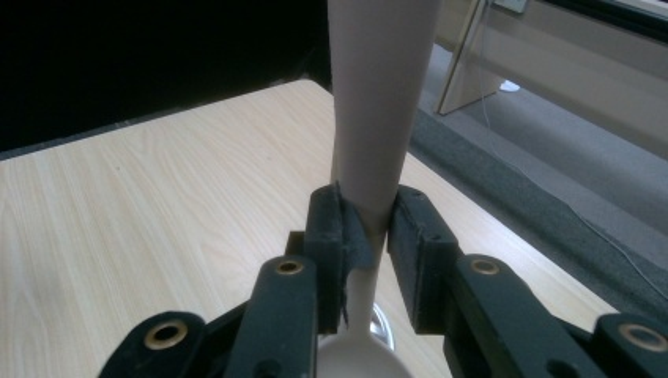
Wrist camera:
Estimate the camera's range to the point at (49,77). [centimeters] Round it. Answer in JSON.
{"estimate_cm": 59}
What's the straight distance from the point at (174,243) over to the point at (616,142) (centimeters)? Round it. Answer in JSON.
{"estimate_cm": 249}
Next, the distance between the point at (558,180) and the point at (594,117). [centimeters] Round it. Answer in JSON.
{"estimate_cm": 40}
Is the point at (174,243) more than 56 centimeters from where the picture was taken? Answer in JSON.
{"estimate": false}
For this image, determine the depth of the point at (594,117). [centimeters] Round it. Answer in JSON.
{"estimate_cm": 143}
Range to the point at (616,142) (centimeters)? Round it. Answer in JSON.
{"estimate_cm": 202}
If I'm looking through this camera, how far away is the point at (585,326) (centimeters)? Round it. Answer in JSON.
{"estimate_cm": 39}
